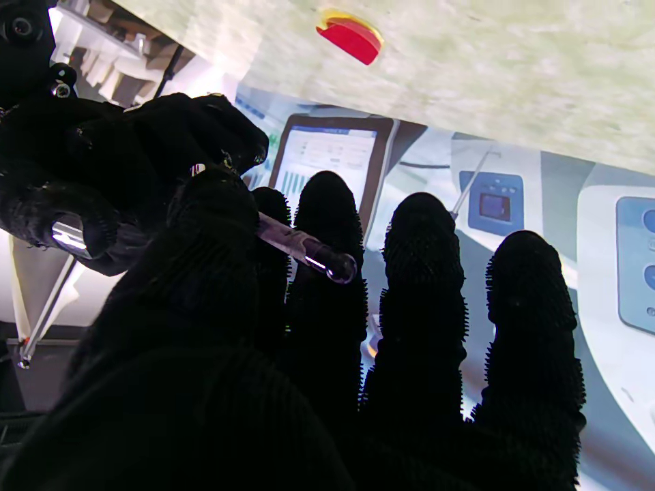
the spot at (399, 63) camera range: 45 cm
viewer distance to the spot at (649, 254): 48 cm
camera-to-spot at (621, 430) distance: 43 cm
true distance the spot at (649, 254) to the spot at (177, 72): 155 cm
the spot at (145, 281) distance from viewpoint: 7 cm
